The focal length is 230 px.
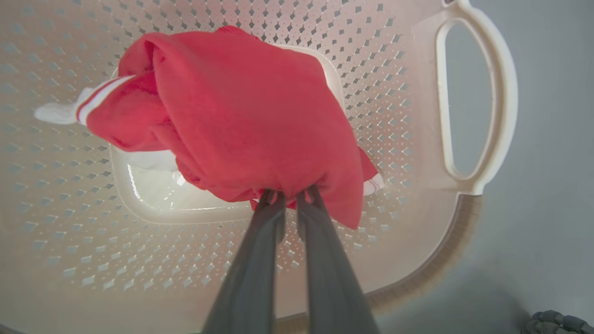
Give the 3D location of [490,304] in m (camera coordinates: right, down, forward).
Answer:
(0.320, 0.236, 0.359)

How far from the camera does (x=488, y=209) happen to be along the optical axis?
1.129 feet

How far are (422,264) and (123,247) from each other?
0.242 metres

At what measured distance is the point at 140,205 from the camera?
24.4 centimetres

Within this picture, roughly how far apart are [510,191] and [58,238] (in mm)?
546

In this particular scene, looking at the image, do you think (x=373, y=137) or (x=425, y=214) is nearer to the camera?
(x=425, y=214)

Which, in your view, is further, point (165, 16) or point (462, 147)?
point (462, 147)

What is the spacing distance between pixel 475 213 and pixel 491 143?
0.046 m

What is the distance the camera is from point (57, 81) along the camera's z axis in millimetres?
161

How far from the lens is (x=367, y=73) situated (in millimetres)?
232

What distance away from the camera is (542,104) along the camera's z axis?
1.133ft

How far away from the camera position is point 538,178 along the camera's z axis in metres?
0.354

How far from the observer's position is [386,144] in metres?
0.225

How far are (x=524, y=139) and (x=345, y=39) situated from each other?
0.343m

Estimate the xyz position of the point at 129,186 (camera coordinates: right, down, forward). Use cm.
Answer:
(-17.4, 2.6, 23.7)

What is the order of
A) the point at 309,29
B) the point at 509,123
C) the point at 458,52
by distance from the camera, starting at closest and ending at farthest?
the point at 509,123 < the point at 309,29 < the point at 458,52

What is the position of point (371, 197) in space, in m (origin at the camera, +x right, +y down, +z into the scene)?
(0.075, 0.036, 0.226)

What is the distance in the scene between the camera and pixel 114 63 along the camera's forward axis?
206 millimetres

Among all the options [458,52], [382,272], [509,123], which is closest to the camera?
[509,123]

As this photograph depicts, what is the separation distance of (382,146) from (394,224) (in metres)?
0.080

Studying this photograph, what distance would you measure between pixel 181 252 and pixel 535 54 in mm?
559

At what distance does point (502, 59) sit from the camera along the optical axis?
0.405ft

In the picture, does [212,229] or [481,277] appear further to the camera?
[481,277]
